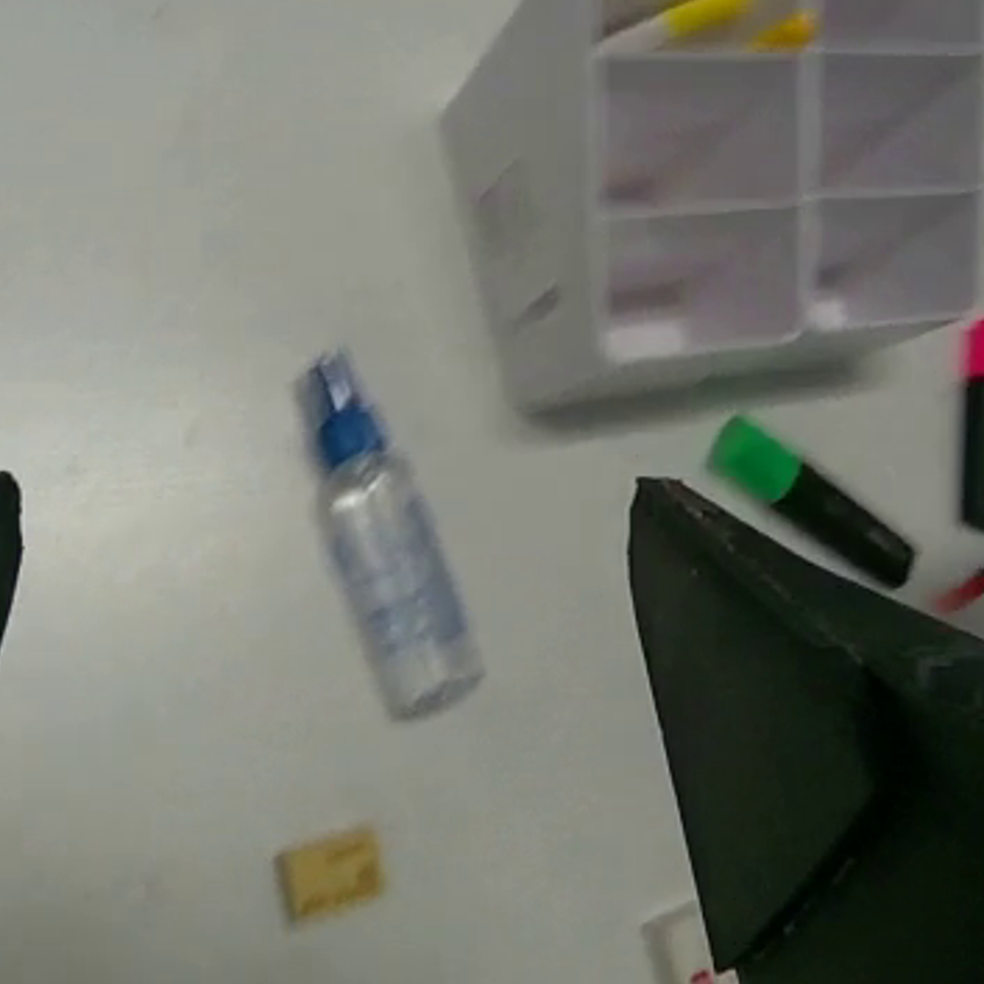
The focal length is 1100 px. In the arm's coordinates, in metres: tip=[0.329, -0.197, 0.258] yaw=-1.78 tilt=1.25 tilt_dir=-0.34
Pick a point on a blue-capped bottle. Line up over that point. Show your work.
Blue-capped bottle: pixel (386, 561)
Where the gripper would land: (87, 657)
Offset right in the picture ~ 0.099 m
Offset up in the picture ~ 0.034 m
Picture right, in the arm's axes = (cos(yaw), sin(yaw)) = (cos(-1.78), sin(-1.78)) = (-0.208, -0.978)
Picture up, in the arm's axes = (-sin(yaw), cos(yaw)) = (0.978, -0.208)
Move = offset right * picture right + offset up * picture up = 0.099 * (-0.208, -0.978) + 0.034 * (0.978, -0.208) = (0.013, -0.104) m
Target = tip + move = (0.329, -0.197) + (0.013, -0.104) = (0.342, -0.301) m
Distance to move = sqrt(0.013**2 + (-0.104)**2) = 0.105 m
Lined up already (within 0.02 m)? 0.105 >= 0.02, so no
